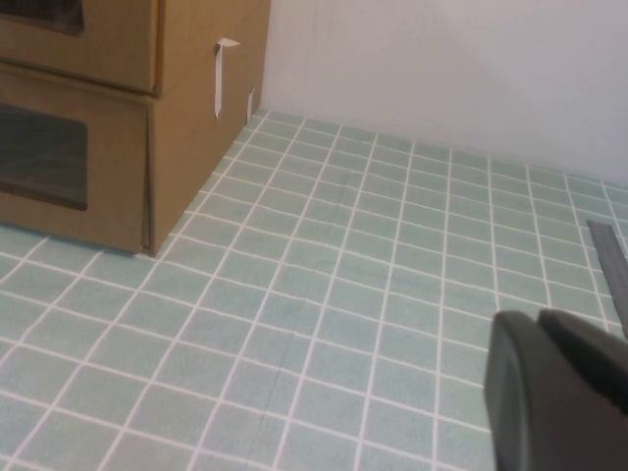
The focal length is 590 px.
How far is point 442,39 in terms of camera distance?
69.2 centimetres

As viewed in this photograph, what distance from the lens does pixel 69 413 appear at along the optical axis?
367 mm

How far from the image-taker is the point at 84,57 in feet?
1.30

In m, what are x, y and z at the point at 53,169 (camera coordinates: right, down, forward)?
(-0.195, -0.057, 0.462)

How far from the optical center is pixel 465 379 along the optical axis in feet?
1.45

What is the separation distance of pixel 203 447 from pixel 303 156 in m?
0.40

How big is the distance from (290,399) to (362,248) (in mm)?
198

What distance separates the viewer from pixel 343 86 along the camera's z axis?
0.75 metres

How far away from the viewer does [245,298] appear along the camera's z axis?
0.48 meters

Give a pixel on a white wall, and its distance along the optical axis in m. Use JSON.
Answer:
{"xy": [441, 68], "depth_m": 0.712}

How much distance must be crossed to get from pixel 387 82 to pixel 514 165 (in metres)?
0.19

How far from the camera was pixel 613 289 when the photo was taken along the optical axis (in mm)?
567

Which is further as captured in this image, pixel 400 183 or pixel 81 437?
pixel 400 183

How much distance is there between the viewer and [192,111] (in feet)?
1.64

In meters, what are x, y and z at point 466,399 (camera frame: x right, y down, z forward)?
(0.114, 0.113, 0.426)

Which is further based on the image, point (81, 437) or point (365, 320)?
point (365, 320)

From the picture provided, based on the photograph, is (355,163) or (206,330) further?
(355,163)

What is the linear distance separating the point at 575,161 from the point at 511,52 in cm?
17.0
